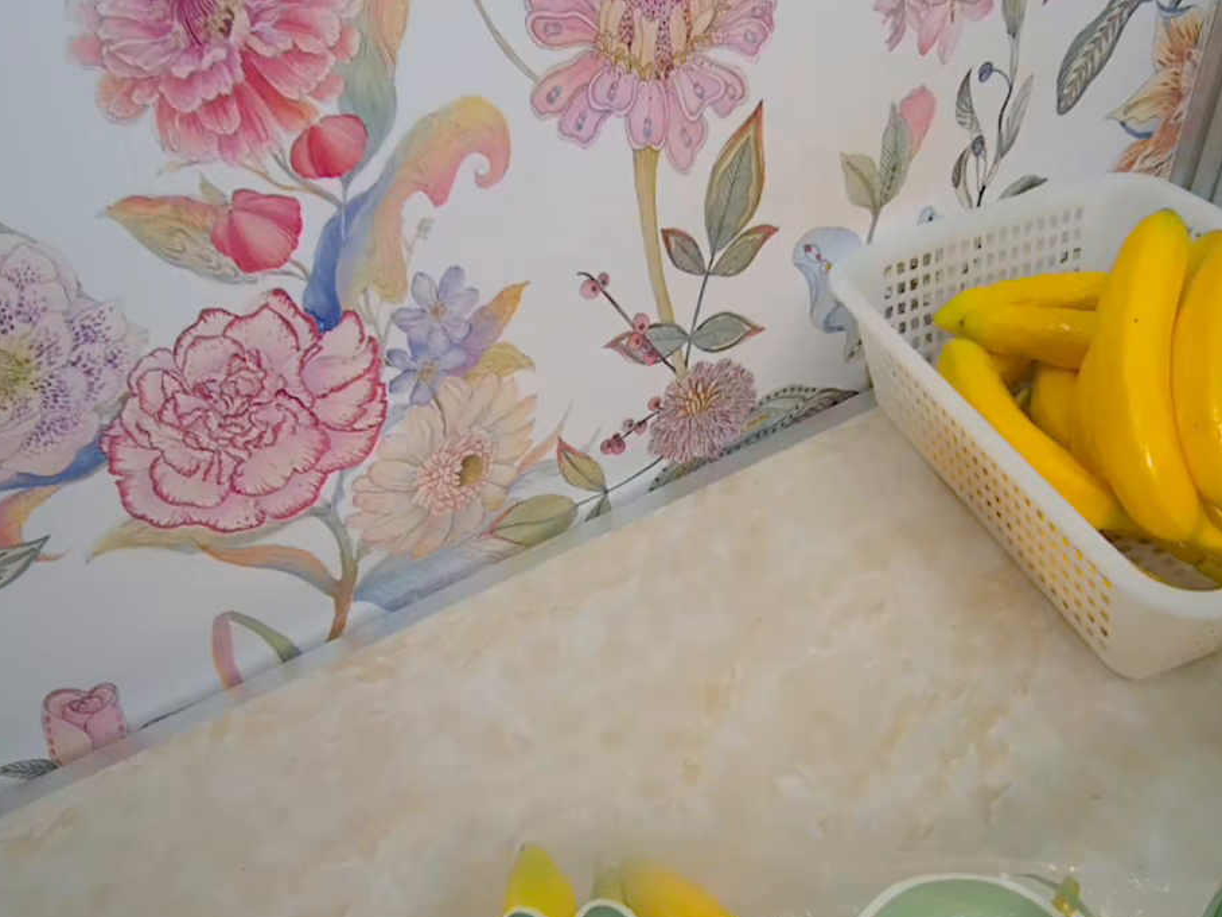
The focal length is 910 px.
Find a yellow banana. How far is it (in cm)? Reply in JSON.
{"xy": [1121, 411], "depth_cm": 46.7}
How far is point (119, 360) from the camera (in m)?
0.459
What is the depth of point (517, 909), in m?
0.348
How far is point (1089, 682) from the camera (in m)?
0.502
